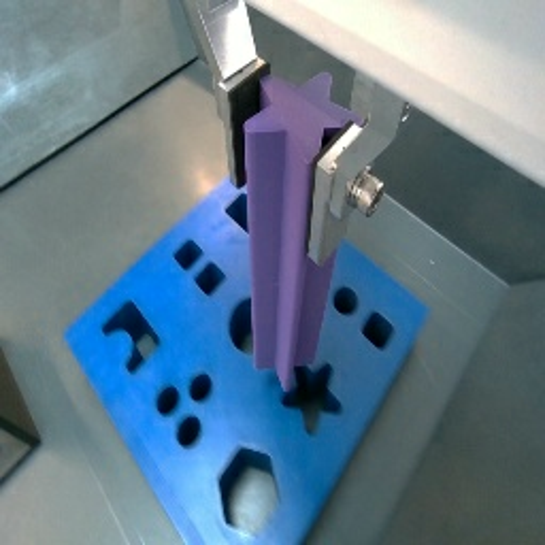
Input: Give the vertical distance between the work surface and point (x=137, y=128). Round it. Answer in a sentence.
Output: It's 0 cm up.
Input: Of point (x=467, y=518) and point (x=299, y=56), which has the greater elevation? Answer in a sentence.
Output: Point (x=299, y=56) is higher.
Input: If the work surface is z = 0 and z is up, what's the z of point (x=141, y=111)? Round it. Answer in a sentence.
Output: It's 0 cm up.
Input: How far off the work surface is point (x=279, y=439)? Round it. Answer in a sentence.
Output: Its height is 5 cm.
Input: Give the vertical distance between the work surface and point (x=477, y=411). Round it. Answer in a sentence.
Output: Its height is 3 cm.
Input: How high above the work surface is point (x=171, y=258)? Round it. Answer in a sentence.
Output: Its height is 5 cm.
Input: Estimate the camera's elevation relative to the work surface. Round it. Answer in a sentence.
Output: The camera is at 30 cm.
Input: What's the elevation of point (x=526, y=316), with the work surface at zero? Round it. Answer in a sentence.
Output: Its height is 3 cm.
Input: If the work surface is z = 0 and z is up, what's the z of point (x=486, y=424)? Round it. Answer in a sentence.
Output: Its height is 4 cm.
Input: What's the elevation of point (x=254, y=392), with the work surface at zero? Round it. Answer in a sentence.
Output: Its height is 5 cm.
